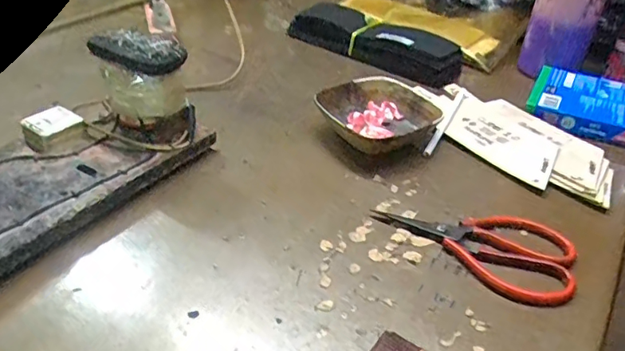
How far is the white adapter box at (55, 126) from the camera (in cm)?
52.2
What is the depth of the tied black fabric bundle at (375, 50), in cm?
79.4
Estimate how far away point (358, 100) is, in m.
0.573
